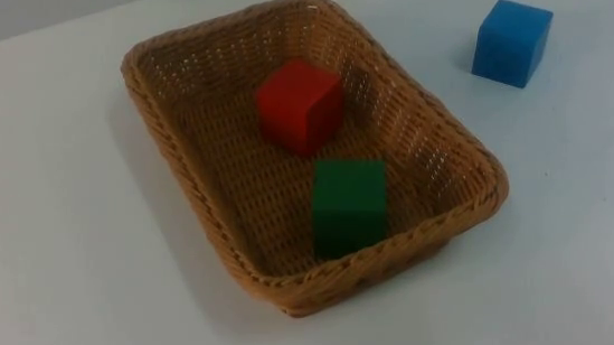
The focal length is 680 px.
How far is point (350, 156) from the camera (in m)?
0.551
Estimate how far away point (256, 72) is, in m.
0.617
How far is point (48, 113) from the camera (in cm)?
61.9
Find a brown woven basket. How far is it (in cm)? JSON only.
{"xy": [376, 270], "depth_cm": 44.2}
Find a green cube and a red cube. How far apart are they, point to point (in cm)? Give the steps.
Green cube: at (350, 205), depth ≈ 44.4 cm
Red cube: at (299, 105), depth ≈ 51.6 cm
Offset in the image plane ≈ 8.4 cm
Depth offset = 51.6 − 44.4 = 7.2 cm
Distance = √(offset in the image plane² + depth offset²) = √(8.4² + 7.2²) = 11.1 cm
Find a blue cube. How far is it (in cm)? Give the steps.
Position in the image: (512, 43)
Edge pixels: (499, 82), (521, 4)
Apparent size = √((521 − 499)² + (82 − 4)²) = 81 px
True size ≈ 6.9 cm
Distance from the camera = focal length × true size / apparent size = 680 × 6.9 / 81 = 57.9 cm
